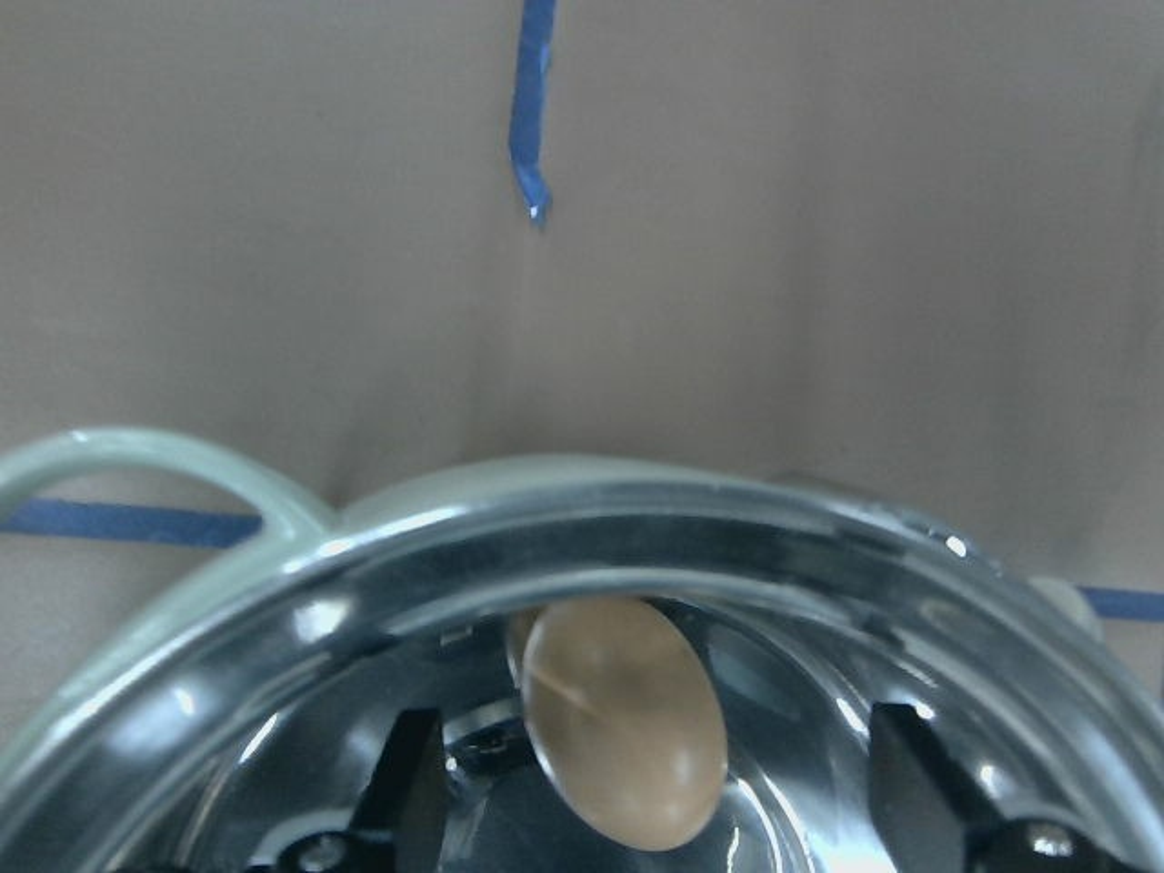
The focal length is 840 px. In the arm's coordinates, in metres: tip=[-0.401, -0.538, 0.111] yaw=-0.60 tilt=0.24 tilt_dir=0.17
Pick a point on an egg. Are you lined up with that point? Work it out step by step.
Egg: pixel (624, 719)
Where the gripper would land: (616, 698)
Offset right in the image ≈ 0.002 m
Offset up in the image ≈ -0.005 m
Image right, in the arm's axes = (cos(yaw), sin(yaw)) = (cos(-0.60), sin(-0.60)) = (0.825, -0.565)
Image up, in the arm's axes = (-sin(yaw), cos(yaw)) = (0.565, 0.825)
Move = offset right × image right + offset up × image up = 0.002 × (0.825, -0.565) + (-0.005) × (0.565, 0.825) = (-0.001, -0.005) m
New position = tip + move = (-0.401, -0.538) + (-0.001, -0.005) = (-0.402, -0.543) m
Distance to move = √((-0.001)² + (-0.005)²) = 0.005 m
Lined up (within 0.02 m)? 0.005 < 0.02, so yes
